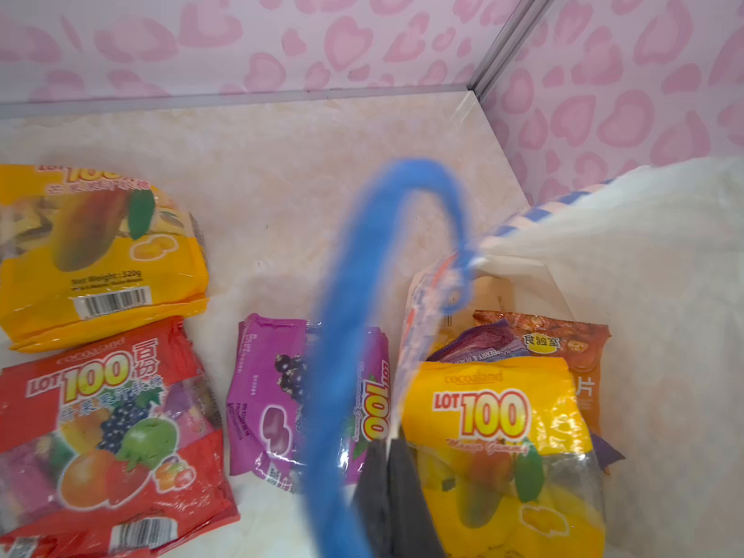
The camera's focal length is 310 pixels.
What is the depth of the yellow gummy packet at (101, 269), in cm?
26.2
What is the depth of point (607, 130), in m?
0.478
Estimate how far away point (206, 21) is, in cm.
35.1
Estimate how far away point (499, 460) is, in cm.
14.3
